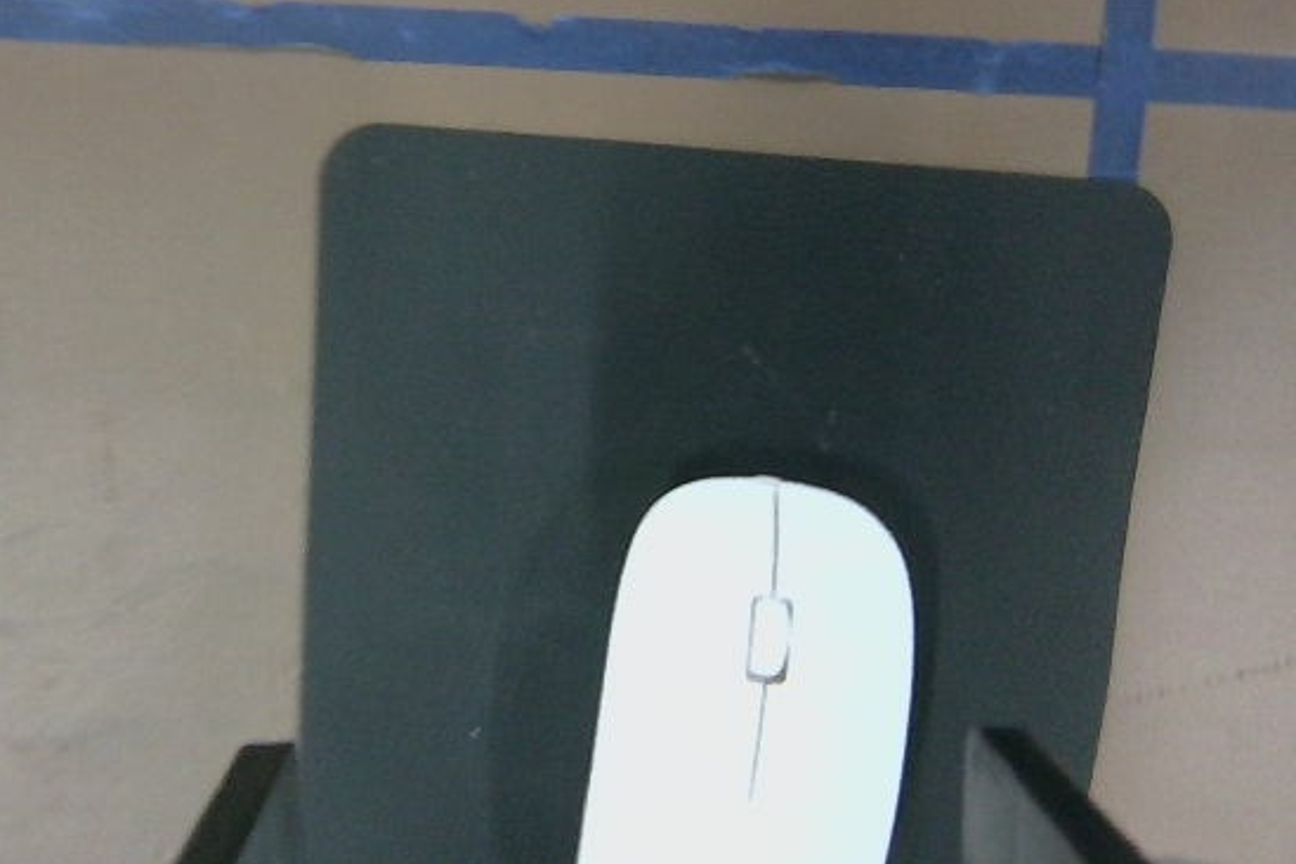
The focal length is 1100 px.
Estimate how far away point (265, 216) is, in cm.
20.6
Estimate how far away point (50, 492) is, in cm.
21.4
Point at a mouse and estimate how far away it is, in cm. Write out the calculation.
Position in the image: (758, 664)
Edge pixels: (602, 693), (906, 735)
Size in pixels = sqrt((906 - 602)**2 + (735 - 693)**2) = 307 px
Physical size ~ 5.7 cm
Distance = focal length * physical size / size in pixels = 1100 * 5.7 / 307 = 20.4 cm
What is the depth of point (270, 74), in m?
0.202
